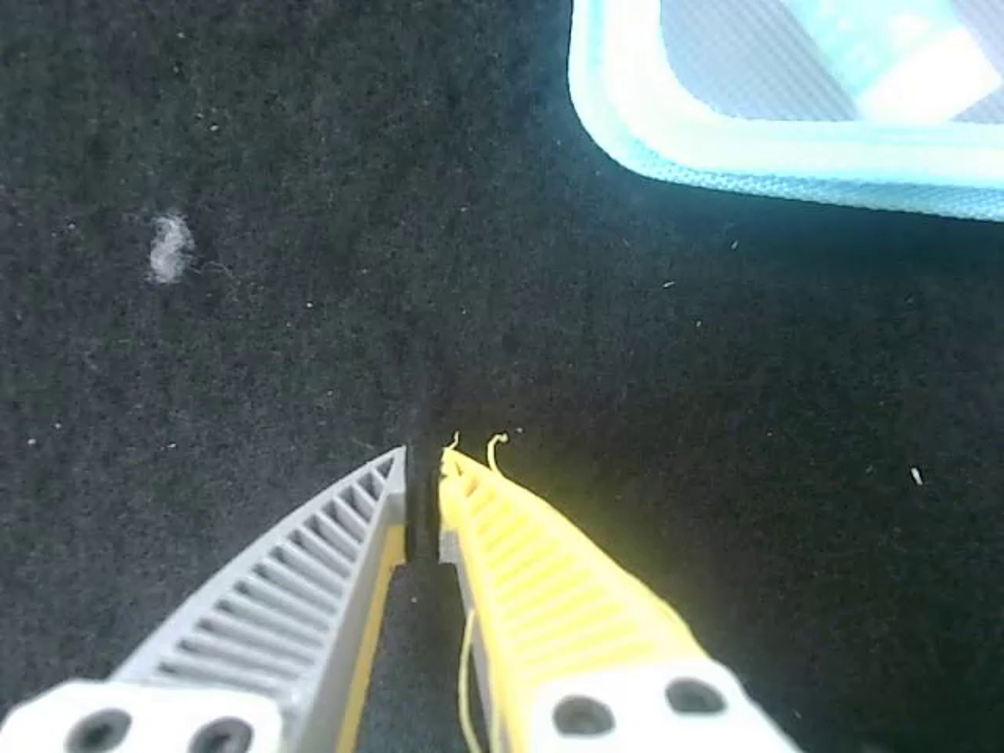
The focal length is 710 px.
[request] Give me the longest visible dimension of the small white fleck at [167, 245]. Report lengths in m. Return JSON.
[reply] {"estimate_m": 0.019}
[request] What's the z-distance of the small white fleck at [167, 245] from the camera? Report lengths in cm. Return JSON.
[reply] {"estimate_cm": 18.6}
